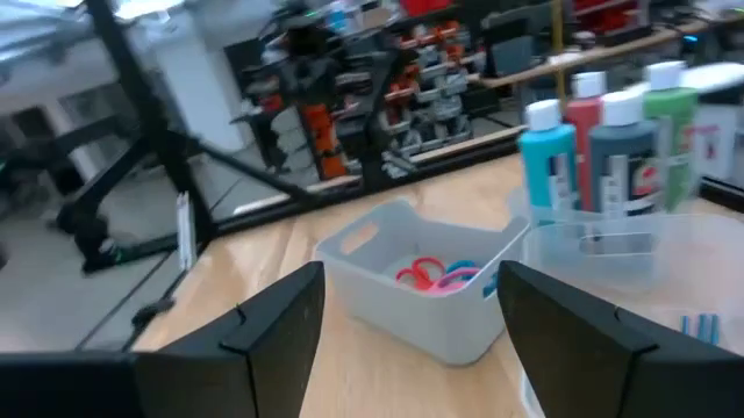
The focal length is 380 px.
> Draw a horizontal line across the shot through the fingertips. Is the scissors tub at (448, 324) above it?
No.
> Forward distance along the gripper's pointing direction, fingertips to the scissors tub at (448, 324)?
14.3 cm forward.
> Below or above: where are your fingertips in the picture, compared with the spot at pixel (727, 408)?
Above.
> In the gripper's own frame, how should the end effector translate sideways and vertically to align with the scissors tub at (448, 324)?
4.5 cm right and 12.6 cm down.
